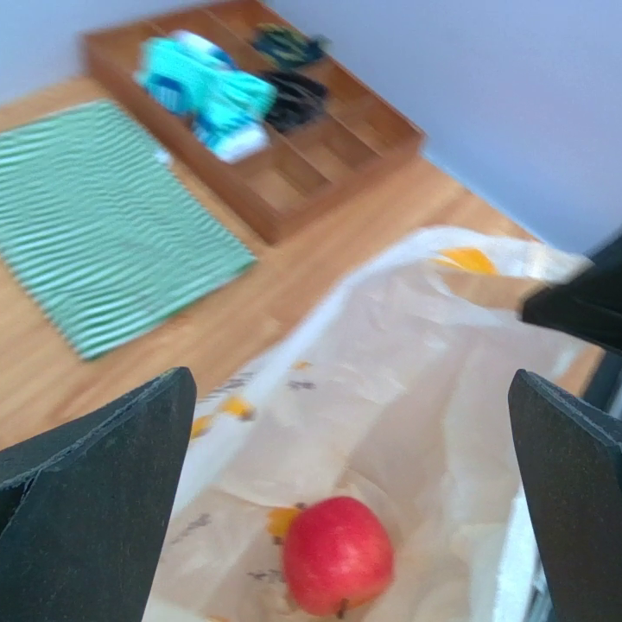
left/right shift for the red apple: 1.1 centimetres to the left
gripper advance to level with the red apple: 3.6 centimetres
